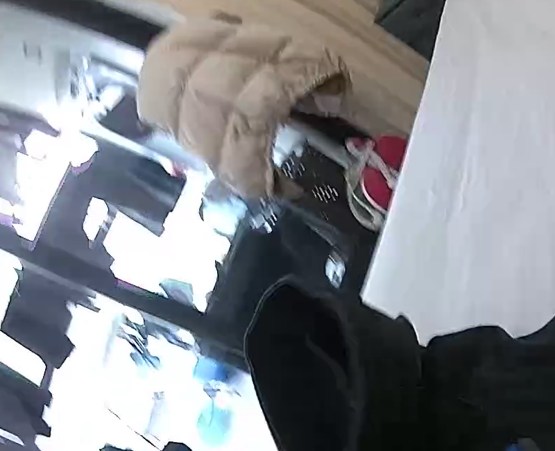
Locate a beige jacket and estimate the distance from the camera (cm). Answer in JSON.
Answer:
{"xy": [237, 89], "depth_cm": 113.3}

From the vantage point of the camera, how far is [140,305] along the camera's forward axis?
1170 millimetres

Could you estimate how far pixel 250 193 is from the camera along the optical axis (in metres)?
1.250

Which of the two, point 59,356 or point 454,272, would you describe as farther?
point 59,356

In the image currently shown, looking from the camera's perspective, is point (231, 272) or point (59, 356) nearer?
point (231, 272)

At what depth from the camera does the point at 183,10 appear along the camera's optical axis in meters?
1.304

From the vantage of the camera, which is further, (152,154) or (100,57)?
(152,154)

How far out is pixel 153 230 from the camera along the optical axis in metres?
2.389

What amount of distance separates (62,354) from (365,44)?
6.811 feet

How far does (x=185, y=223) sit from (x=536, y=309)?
230.3 centimetres

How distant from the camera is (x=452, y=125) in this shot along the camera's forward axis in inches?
18.38

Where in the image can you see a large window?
(1, 262)

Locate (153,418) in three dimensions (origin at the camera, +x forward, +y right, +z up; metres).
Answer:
(2.109, -0.711, -1.005)

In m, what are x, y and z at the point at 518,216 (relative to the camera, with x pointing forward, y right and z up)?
(0.302, 0.187, 0.015)

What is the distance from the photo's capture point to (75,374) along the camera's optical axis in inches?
81.18

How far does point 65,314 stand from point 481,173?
226.6 centimetres

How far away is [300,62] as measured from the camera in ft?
3.919

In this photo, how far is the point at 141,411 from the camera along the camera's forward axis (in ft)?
6.925

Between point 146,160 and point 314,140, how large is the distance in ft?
3.958
